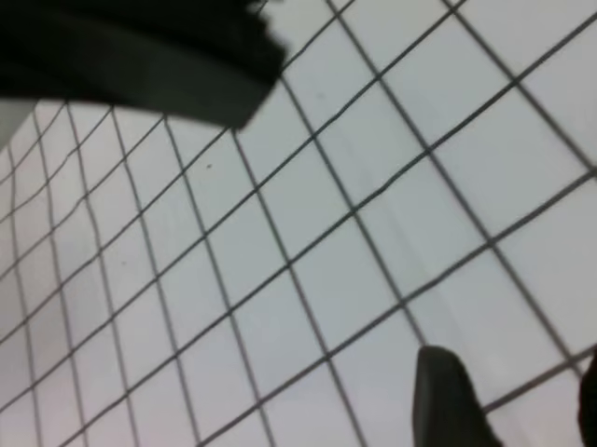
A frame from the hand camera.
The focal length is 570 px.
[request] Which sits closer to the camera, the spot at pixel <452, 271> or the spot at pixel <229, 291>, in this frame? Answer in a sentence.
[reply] Of the spot at pixel <452, 271> and the spot at pixel <229, 291>, the lower depth value goes to the spot at pixel <452, 271>.
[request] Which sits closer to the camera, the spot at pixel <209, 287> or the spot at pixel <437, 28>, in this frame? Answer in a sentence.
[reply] Of the spot at pixel <209, 287> and the spot at pixel <437, 28>, the lower depth value goes to the spot at pixel <437, 28>.
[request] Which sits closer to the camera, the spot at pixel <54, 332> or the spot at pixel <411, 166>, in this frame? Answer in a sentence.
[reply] Of the spot at pixel <54, 332> and the spot at pixel <411, 166>, the lower depth value goes to the spot at pixel <411, 166>.
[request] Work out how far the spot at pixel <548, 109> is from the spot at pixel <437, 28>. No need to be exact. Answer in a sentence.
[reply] The Euclidean distance from the spot at pixel <548, 109> to the spot at pixel <437, 28> measures 6 cm.
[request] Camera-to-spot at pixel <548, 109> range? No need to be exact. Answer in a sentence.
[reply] Measured from the camera, the spot at pixel <548, 109> is 20 cm away.
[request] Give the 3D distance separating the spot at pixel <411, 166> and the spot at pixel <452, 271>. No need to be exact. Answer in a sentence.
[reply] In the real scene, the spot at pixel <411, 166> and the spot at pixel <452, 271> are separated by 5 cm, point to point.
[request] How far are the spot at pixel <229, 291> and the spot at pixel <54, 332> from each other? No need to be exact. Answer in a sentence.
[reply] A string stretched from the spot at pixel <229, 291> to the spot at pixel <54, 332> would measure 15 cm.
